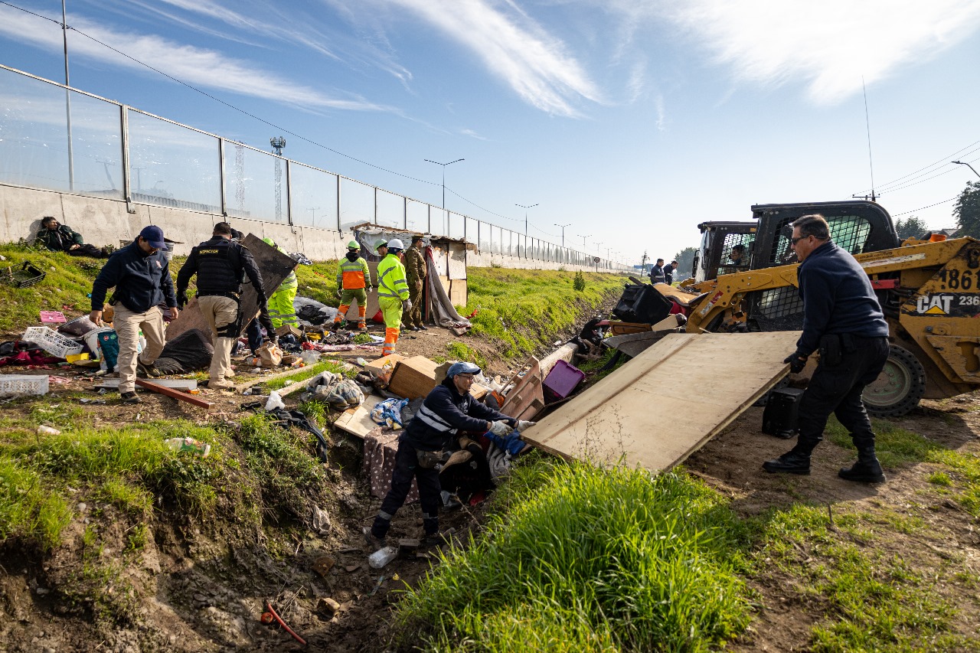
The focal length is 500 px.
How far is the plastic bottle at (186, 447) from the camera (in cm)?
389.8
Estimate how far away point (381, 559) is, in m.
4.266
